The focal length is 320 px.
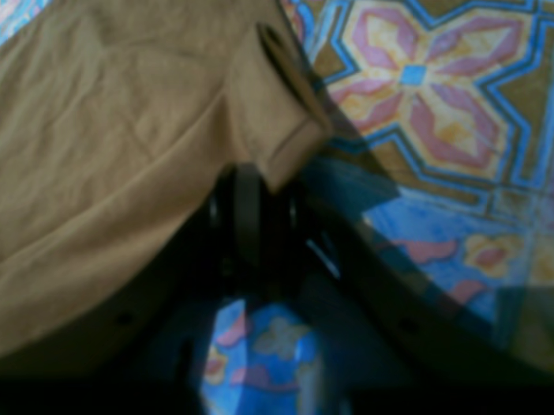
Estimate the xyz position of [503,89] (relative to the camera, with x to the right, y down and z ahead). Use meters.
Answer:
(0.082, -0.043, 0.118)

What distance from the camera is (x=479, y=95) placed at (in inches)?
4.69

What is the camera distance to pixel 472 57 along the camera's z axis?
123 mm

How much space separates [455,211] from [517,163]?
26 mm

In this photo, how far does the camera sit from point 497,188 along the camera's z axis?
11.0 cm

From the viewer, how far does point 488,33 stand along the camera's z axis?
0.407 feet

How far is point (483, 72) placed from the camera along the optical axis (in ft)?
0.40

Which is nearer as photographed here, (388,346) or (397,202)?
(388,346)

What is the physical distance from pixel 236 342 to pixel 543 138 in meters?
0.13

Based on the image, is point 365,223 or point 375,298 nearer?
point 375,298

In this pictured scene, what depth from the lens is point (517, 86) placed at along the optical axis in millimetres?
116

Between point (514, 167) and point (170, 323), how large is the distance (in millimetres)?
118

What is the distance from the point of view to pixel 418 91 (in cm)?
12.6

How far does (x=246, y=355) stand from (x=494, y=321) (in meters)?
0.08

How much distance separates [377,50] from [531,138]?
0.07m

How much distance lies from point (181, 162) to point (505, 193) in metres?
0.12

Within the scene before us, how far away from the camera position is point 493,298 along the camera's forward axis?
103 mm

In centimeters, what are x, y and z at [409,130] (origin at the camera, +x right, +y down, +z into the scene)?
(5.0, -2.9, 12.3)

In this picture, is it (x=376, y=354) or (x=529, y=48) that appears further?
(x=529, y=48)

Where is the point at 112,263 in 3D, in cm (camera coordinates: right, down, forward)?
(-7.1, 2.4, 13.2)

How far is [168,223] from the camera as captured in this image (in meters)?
0.13
